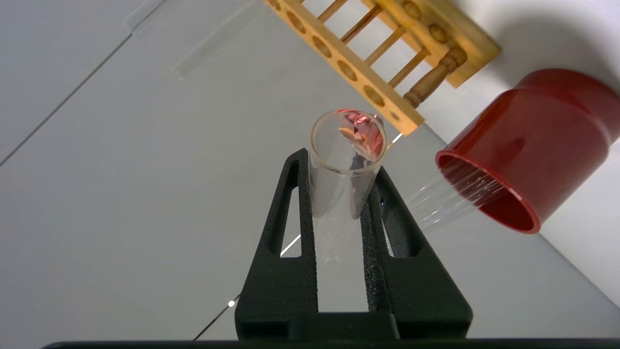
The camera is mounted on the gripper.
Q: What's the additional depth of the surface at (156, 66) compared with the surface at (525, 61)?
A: 24 centimetres.
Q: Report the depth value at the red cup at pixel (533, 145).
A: 19 centimetres, roughly.
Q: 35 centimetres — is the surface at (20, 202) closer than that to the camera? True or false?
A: false
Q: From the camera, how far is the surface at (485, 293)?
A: Roughly 44 centimetres.
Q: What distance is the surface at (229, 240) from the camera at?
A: It's 46 centimetres away.
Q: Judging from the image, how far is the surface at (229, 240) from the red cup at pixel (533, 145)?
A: 39 centimetres
